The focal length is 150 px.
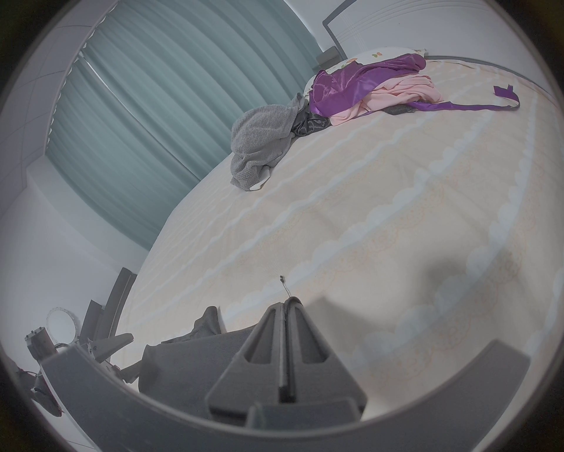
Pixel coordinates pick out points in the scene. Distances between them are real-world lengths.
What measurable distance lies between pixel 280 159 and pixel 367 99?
21.9 centimetres

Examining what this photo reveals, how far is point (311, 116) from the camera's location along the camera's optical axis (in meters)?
0.309

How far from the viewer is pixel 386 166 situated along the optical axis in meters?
0.137

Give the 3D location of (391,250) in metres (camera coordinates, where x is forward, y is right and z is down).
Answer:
(0.093, 0.077, 0.017)

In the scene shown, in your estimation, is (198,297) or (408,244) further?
(198,297)

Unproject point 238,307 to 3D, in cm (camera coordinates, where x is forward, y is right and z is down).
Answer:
(14.3, -4.5, 8.4)

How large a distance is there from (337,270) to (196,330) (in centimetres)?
17.0

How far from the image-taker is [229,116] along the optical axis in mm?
1122

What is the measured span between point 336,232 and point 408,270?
65 millimetres

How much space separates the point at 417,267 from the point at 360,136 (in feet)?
0.686

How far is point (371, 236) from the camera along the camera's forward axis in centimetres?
10.8

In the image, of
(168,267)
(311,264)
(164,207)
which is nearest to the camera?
(311,264)

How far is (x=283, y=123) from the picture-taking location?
318mm

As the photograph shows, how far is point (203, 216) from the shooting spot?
1.350 ft

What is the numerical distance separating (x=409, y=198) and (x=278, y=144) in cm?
29.8

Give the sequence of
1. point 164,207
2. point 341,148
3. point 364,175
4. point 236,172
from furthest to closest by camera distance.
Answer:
1. point 164,207
2. point 236,172
3. point 341,148
4. point 364,175

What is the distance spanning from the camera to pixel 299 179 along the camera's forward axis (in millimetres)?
220

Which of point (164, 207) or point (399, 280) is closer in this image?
point (399, 280)

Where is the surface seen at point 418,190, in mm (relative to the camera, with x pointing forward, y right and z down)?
(101, 117, -30)

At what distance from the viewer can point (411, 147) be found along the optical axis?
12.7 centimetres

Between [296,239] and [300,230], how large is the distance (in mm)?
10

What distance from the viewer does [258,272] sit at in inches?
6.18

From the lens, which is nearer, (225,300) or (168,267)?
(225,300)
